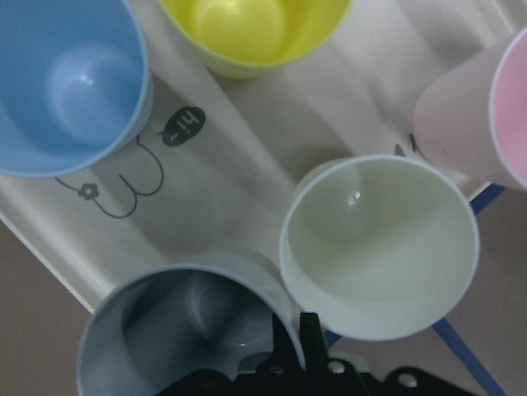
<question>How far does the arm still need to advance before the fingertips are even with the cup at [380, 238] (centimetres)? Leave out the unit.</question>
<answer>5.7</answer>
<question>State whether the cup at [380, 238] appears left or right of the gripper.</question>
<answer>right</answer>
